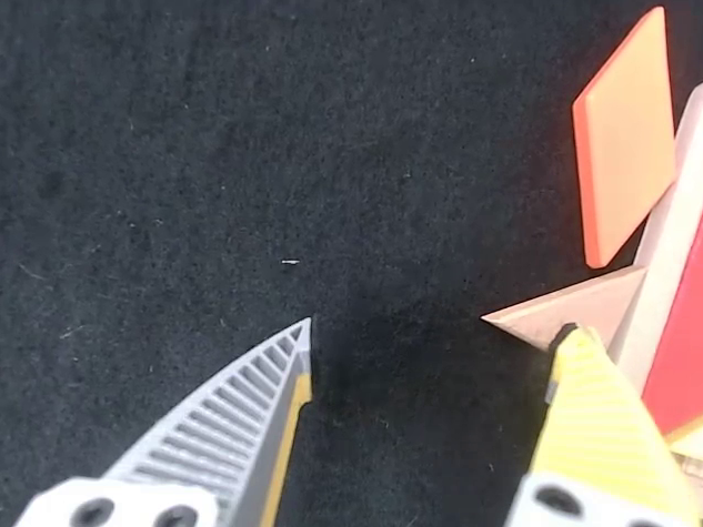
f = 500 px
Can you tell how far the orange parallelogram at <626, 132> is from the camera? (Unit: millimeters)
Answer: Approx. 145 mm.
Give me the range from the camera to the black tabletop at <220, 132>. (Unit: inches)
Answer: Approx. 5.5 in.
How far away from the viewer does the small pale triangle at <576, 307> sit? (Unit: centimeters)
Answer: Approx. 14.5 cm.
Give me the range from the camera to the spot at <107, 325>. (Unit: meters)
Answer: Approx. 0.138 m.
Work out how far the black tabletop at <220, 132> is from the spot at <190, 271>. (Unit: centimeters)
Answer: Approx. 4.0 cm.
